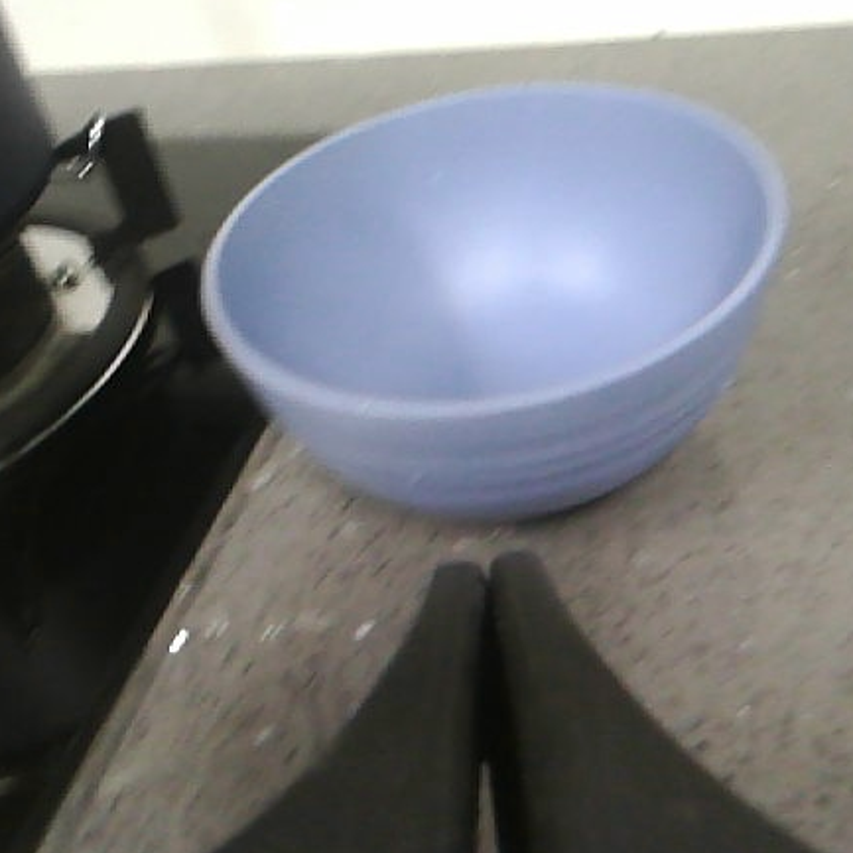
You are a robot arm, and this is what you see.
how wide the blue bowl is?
130mm.
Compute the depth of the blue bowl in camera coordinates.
318mm.
